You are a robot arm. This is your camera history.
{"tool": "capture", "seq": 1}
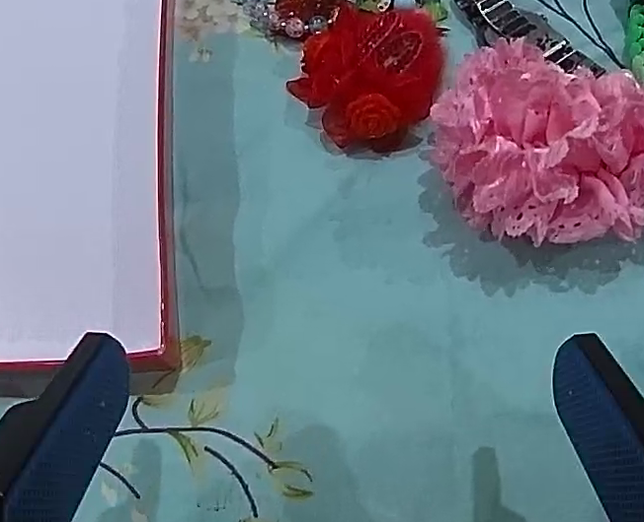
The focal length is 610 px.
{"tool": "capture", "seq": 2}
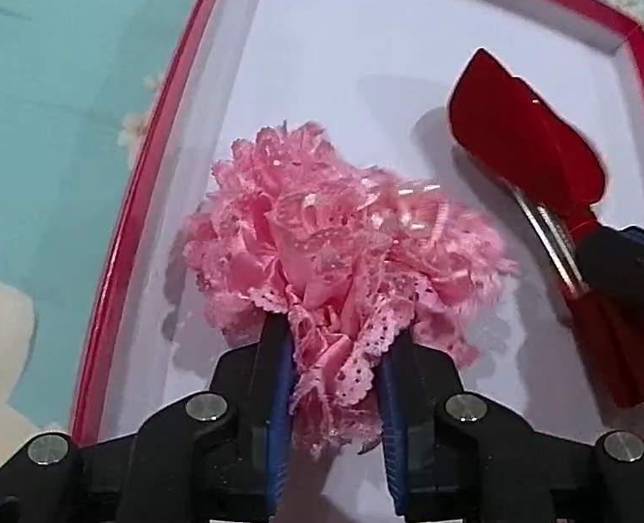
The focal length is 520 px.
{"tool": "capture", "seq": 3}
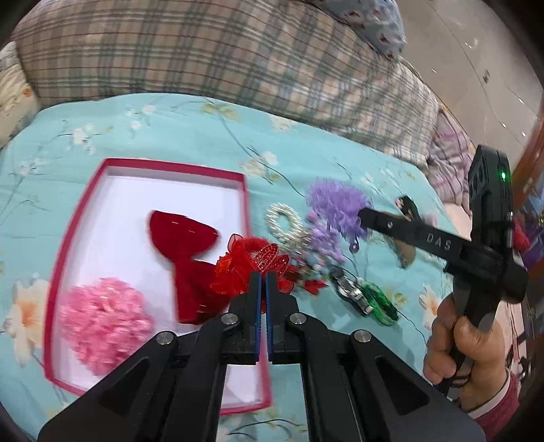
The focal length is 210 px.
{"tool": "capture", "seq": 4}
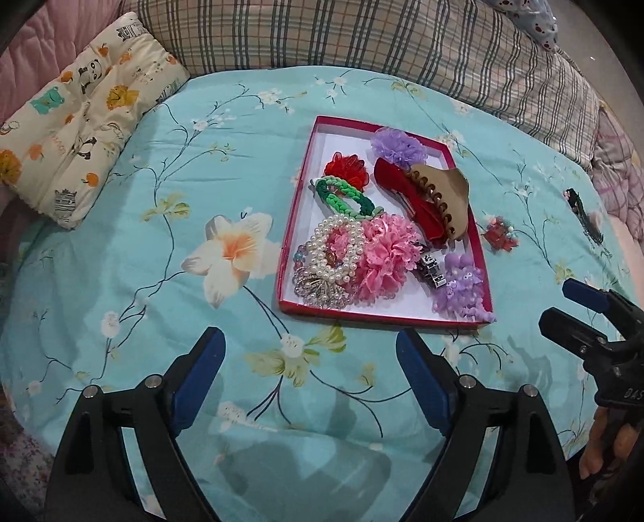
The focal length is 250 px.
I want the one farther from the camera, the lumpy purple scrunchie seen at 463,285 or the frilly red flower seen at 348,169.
the frilly red flower

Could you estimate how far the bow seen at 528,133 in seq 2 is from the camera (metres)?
around 0.161 metres

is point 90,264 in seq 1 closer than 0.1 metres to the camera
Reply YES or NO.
NO

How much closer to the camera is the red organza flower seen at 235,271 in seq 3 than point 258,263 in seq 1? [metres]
0.060 metres

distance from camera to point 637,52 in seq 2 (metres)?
around 0.223 metres

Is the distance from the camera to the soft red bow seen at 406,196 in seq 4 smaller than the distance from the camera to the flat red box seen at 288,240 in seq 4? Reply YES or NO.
NO

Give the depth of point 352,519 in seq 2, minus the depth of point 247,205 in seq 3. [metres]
-0.127 metres

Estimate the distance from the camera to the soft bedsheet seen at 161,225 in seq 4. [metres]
around 0.254 metres

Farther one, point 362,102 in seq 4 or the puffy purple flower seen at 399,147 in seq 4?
point 362,102 in seq 4

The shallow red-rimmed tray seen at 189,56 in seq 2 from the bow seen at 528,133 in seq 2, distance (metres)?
around 0.114 metres

